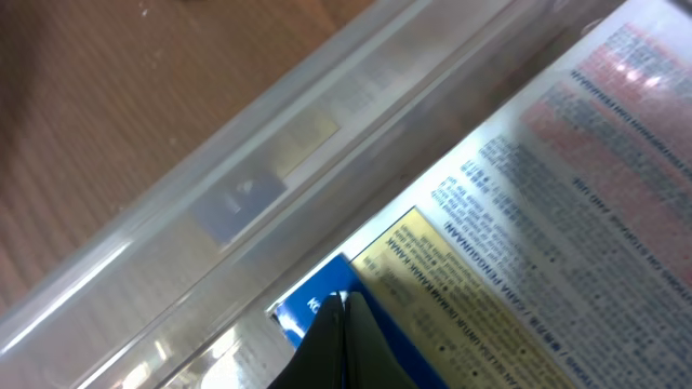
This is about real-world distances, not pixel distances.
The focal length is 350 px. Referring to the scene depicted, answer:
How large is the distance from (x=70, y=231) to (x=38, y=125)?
0.170ft

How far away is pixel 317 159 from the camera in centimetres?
14.6

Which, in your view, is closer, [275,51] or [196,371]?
[196,371]

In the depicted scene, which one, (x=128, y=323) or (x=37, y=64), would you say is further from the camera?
(x=37, y=64)

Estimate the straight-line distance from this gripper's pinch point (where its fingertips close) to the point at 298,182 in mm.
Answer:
66

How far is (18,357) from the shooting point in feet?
0.456

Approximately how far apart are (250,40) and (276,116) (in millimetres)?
38

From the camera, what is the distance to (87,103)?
0.156 metres

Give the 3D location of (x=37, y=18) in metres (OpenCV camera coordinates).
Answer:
(-0.144, -0.082, 0.164)

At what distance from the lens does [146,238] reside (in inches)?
5.69

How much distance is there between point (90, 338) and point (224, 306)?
56mm

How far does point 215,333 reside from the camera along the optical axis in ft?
0.449

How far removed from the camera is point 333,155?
0.146 m

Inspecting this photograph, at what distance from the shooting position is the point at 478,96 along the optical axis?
0.483 ft

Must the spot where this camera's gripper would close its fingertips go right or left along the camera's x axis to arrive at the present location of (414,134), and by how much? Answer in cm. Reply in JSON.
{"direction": "right", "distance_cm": 3.0}

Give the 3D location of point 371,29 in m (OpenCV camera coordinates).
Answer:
(0.013, -0.072, 0.155)

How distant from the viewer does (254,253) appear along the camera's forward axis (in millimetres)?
141

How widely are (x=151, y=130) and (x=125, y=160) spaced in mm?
17

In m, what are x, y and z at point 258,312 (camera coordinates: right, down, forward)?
(-0.033, 0.047, 0.136)

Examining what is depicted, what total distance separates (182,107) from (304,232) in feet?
0.254

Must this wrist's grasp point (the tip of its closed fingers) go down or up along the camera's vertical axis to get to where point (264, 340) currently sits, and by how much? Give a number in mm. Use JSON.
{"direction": "down", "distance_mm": 22}

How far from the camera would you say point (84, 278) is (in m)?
0.143

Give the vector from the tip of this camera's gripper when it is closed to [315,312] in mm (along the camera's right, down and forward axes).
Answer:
(-7, -2, 2)

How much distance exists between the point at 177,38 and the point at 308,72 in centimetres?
6.3
